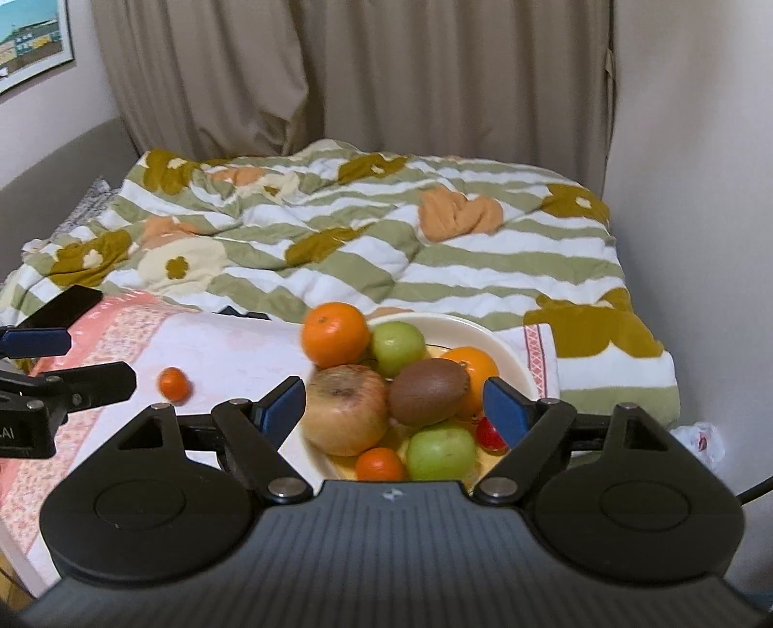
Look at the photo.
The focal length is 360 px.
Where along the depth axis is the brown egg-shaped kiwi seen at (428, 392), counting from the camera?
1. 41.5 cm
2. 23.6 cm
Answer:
2. 23.6 cm
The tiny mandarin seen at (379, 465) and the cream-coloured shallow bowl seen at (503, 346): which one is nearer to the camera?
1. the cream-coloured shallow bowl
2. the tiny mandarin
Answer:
2. the tiny mandarin
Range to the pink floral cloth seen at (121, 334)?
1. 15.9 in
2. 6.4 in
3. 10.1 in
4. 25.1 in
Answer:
1. 15.9 in
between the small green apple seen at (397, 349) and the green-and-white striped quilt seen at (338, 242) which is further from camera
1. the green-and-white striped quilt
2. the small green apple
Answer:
1. the green-and-white striped quilt
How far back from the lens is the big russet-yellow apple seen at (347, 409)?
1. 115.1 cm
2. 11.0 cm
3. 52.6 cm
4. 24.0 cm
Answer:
4. 24.0 cm
